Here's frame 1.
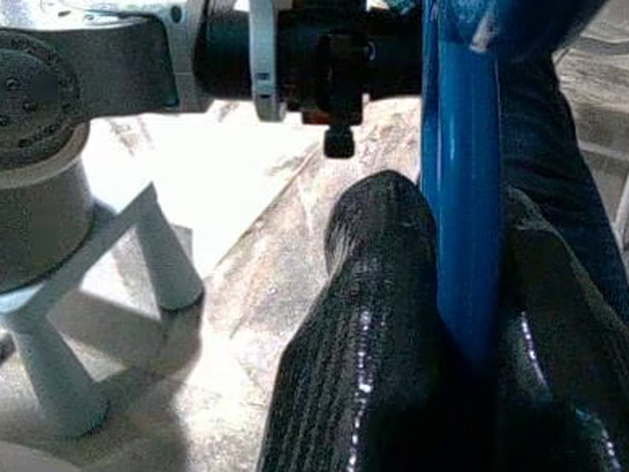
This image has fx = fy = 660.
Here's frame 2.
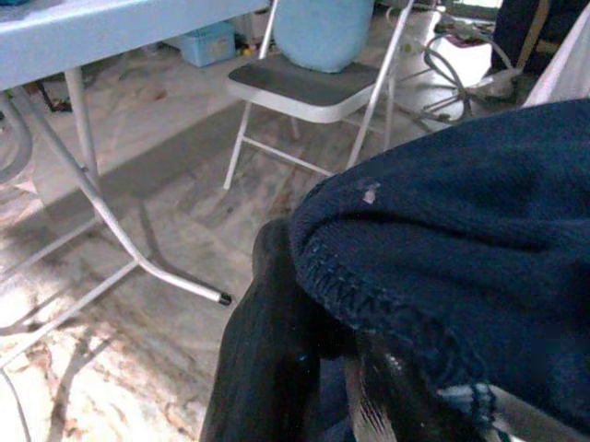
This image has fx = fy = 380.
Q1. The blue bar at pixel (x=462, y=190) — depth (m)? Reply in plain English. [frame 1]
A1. That's 0.062 m.

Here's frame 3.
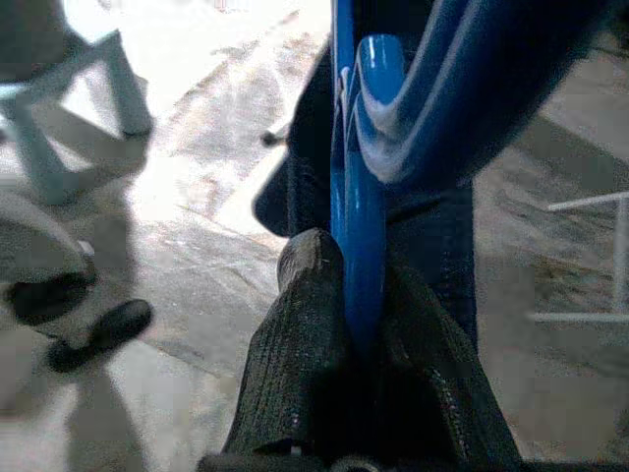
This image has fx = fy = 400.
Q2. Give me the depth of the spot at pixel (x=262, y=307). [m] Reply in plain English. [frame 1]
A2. About 1.134 m.

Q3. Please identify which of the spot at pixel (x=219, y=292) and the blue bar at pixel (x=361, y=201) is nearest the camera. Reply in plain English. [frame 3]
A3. That's the blue bar at pixel (x=361, y=201).

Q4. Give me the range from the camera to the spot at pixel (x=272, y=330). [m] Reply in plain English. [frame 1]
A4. 1.106 m.

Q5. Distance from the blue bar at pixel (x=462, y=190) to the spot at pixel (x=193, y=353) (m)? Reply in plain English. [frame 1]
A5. Somewhere around 1.079 m.

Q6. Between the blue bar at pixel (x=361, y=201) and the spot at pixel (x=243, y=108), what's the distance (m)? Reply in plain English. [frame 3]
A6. My estimate is 1.062 m.

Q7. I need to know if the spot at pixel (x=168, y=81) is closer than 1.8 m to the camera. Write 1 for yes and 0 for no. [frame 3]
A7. 1

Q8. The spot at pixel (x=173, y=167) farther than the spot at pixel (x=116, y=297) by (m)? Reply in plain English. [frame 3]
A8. Around 0.149 m deeper.

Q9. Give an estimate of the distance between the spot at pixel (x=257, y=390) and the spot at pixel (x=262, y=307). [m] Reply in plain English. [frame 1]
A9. Straight line: 0.145 m.

